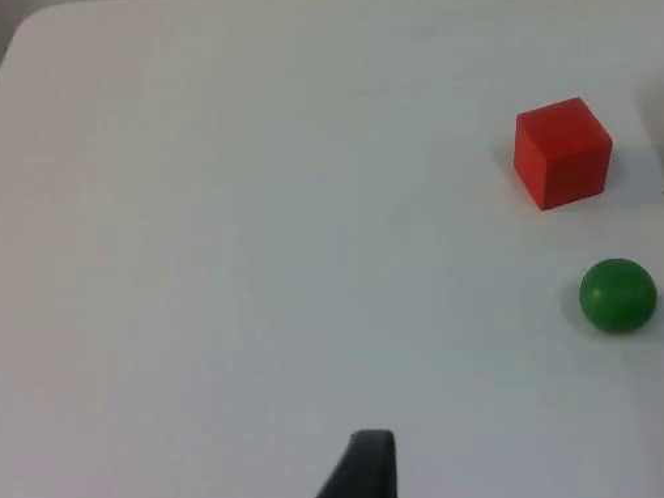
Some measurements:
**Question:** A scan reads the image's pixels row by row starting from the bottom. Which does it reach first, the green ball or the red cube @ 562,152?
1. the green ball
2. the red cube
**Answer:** 1

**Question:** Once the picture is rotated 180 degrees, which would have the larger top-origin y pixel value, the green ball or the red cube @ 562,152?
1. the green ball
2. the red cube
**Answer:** 2

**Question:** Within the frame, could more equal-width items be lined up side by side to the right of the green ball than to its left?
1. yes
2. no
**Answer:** 2

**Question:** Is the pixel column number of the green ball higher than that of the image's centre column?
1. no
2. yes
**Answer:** 2

